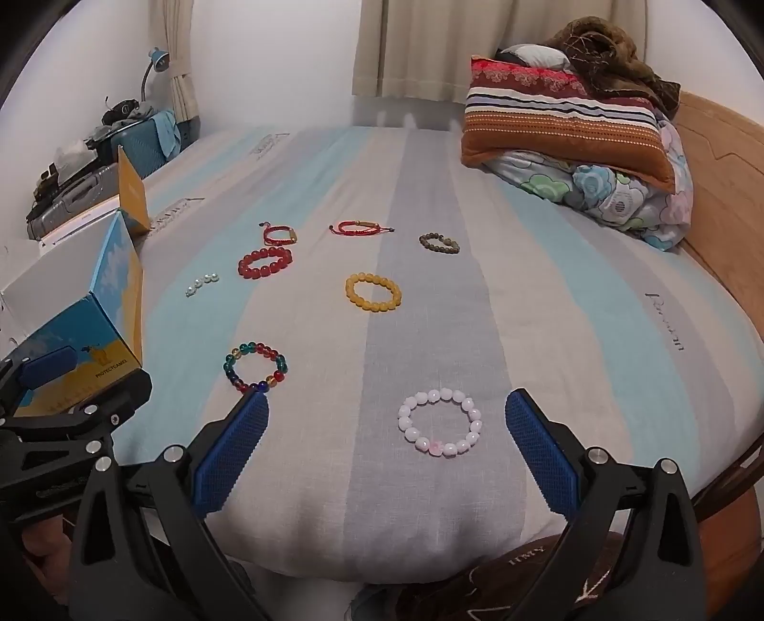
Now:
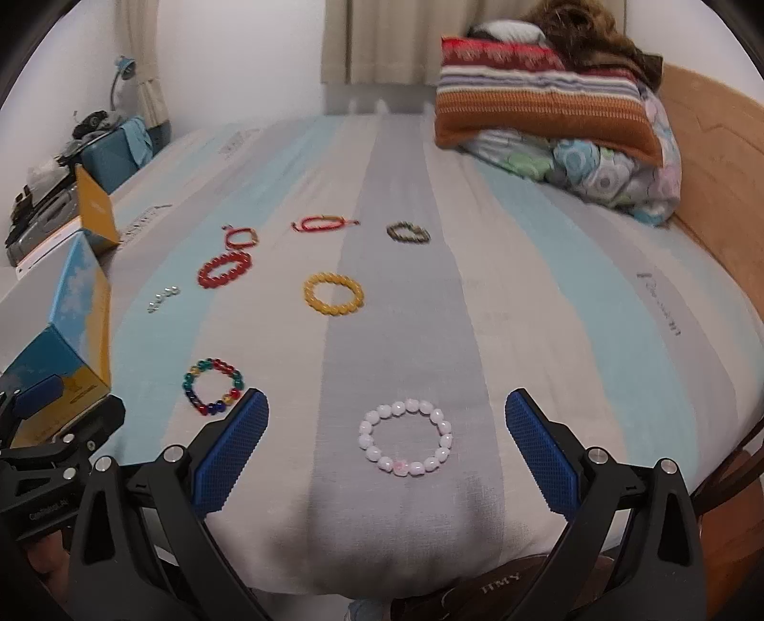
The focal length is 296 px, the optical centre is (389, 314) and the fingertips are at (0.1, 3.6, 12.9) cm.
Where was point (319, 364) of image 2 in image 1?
[361, 354]
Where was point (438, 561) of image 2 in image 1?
[466, 537]
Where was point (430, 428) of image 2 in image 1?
[461, 415]
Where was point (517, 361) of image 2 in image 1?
[536, 361]
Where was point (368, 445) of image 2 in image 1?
[407, 426]
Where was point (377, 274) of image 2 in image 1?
[413, 278]
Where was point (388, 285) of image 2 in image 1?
[423, 288]
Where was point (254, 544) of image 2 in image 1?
[290, 520]
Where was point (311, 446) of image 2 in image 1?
[353, 427]
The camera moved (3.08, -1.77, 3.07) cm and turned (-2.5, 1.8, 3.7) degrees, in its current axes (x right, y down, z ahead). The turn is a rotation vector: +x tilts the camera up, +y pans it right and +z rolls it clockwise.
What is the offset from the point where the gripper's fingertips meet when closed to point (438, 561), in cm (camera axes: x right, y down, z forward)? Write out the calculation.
In image 1: (466, 537)
Lens distortion: too large to triangulate
Estimated depth: about 15.8 cm
Right of the camera: about 3.6 cm
Down from the camera: about 18.1 cm
Offset = (right, down, depth) - fingertips = (3.6, 18.1, 15.8) - (0.1, 3.6, 12.9) = (3.5, 14.5, 2.9) cm
Would the fingertips close on that exact spot? no
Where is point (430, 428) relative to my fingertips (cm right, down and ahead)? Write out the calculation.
In image 1: (461, 415)
Lens distortion: small
Without the rotation = (461, 415) rotated by (2.5, -1.8, -3.7) degrees = (456, 396)
Disparity in y = 396 - 428 = -32 px
Pixels from centre = 396 - 314 = 82 px
Depth = (focal length * move down - pixels from centre * move ahead) / disparity = (296 * (-1.77) - 82 * 3.07) / (-32) = (-523.92 - 251.74) / (-32) = -775.66 / (-32) = 24.2 cm
Right of the camera: about 3.6 cm
Down from the camera: about 10.0 cm
Offset = (right, down, depth) - fingertips = (3.6, 10.0, 24.2) - (0.1, 3.6, 12.9) = (3.5, 6.4, 11.3) cm
Would the fingertips close on that exact spot? no
